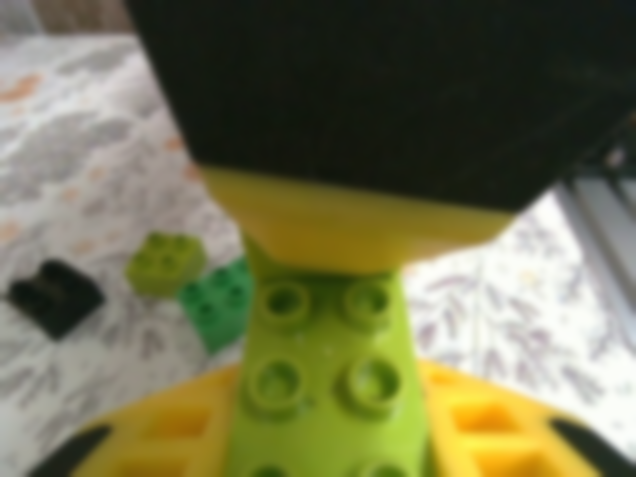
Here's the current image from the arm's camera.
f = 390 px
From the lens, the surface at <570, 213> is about 25.1 cm away.
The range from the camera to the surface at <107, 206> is 27.7 cm.
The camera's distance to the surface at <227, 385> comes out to 7.9 cm.
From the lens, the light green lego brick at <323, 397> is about 6.3 cm away.
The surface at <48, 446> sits 16.0 cm from the camera.
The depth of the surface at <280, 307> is 7.8 cm.
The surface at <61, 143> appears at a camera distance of 34.8 cm.
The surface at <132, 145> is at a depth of 33.9 cm.
